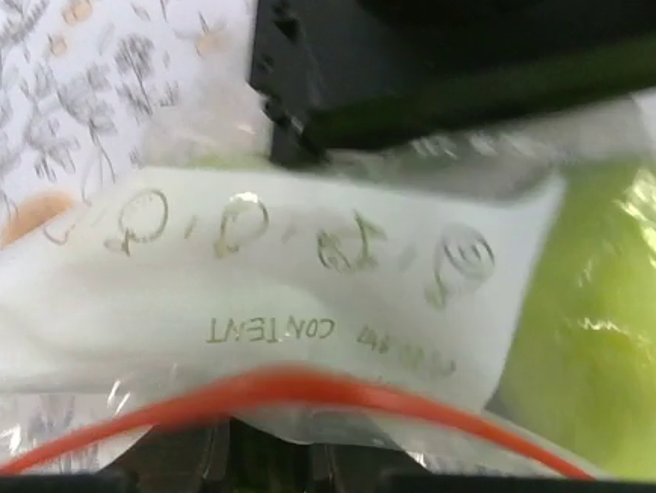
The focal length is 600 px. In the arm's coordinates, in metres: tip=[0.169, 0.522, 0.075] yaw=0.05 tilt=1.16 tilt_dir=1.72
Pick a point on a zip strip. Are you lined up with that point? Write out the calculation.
Zip strip: at (295, 390)
Going straight down, the gripper lands at: (276, 370)
Offset right in the picture ≈ 0.013 m
Offset up in the picture ≈ -0.011 m
Picture right, in the arm's axes = (cos(yaw), sin(yaw)) = (cos(0.05), sin(0.05)) = (0.999, 0.050)
Picture up, in the arm's axes = (-sin(yaw), cos(yaw)) = (-0.050, 0.999)
Move = offset right · picture right + offset up · picture up = 0.013 · (0.999, 0.050) + (-0.011) · (-0.050, 0.999) = (0.014, -0.010) m
Target = tip + move = (0.169, 0.522) + (0.014, -0.010) = (0.183, 0.512) m
Length of the move = √(0.014² + (-0.010)²) = 0.017 m
Lined up (within 0.02 m)? 0.017 < 0.02, so yes
